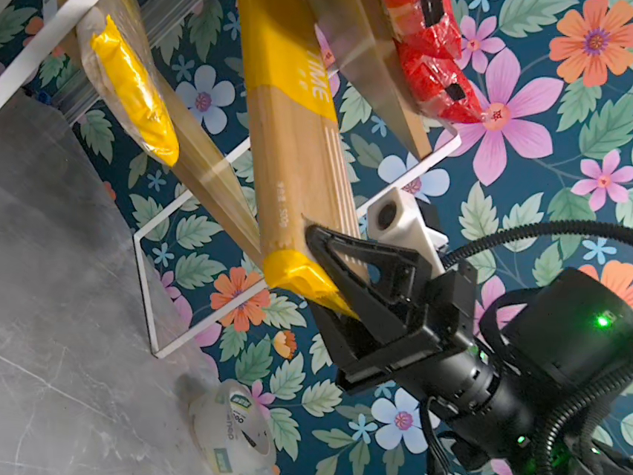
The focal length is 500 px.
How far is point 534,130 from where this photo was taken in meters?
0.692

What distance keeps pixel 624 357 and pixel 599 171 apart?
38.7cm

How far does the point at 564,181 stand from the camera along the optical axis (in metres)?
0.688

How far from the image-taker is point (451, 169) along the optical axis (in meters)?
0.701

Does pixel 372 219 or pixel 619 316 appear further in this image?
pixel 372 219

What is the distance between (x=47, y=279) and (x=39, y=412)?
0.460ft

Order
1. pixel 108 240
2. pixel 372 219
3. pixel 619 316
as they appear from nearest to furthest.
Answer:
pixel 619 316, pixel 372 219, pixel 108 240

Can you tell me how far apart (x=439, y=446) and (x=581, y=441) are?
0.276 feet

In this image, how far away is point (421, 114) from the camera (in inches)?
18.33

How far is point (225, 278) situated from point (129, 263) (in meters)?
0.166

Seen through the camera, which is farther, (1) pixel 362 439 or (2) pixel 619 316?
(1) pixel 362 439

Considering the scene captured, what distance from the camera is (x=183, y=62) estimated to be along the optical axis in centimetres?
73.2

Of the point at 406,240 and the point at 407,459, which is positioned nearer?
the point at 406,240

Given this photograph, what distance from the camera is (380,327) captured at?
0.318m

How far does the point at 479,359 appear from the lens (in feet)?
1.136

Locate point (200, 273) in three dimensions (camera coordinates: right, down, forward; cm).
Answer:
(-17.7, 5.1, 73.0)

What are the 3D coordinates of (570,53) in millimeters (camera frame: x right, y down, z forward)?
(279, -187, 690)

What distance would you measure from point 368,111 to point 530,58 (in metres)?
0.187

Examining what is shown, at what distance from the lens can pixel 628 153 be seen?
68.3 cm

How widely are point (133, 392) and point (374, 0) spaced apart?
1.167 ft

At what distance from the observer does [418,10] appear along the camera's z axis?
0.347 metres

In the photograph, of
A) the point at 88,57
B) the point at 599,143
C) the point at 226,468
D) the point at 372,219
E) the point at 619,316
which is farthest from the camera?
the point at 599,143

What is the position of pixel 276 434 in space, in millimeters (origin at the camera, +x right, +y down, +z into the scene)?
(-61, 277, 718)
